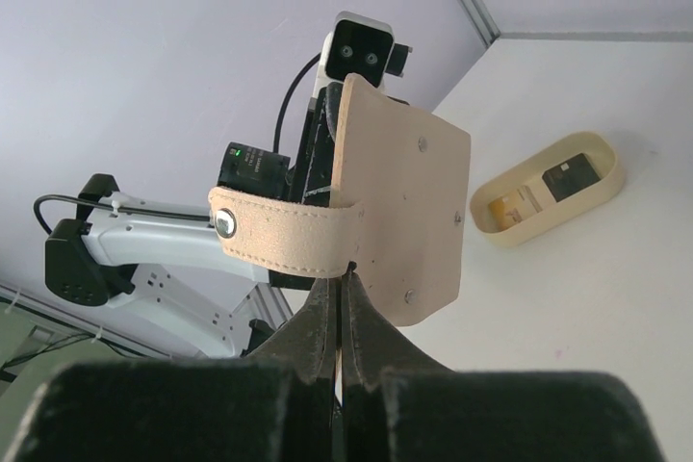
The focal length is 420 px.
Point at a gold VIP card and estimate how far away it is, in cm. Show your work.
Location: (515, 207)
Endpoints: (494, 217), (534, 197)
Span in the image = sqrt((534 - 494)^2 + (217 - 197)^2) = 45 px
Physical span: about 6.1 cm
Distance from the camera = focal length * physical span / span in the image = 420 * 6.1 / 45 = 56.9 cm
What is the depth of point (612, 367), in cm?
41.0
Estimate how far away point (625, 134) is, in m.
0.54
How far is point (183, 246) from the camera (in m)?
0.40
